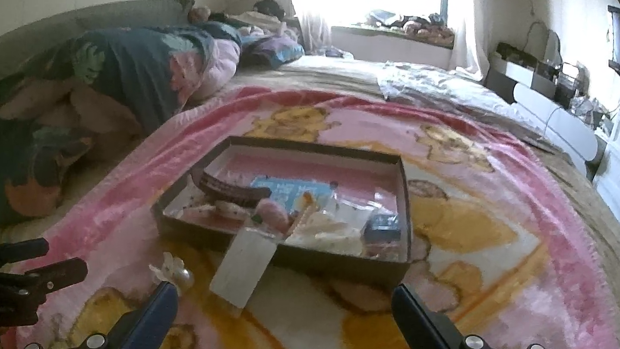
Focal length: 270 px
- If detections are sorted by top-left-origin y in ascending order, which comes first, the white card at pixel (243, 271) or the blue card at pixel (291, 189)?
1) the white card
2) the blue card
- 2
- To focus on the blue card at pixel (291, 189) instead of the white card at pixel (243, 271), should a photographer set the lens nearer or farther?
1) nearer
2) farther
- 2
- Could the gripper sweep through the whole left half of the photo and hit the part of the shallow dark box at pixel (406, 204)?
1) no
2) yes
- 1
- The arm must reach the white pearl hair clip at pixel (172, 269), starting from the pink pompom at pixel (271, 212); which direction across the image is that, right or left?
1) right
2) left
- 2
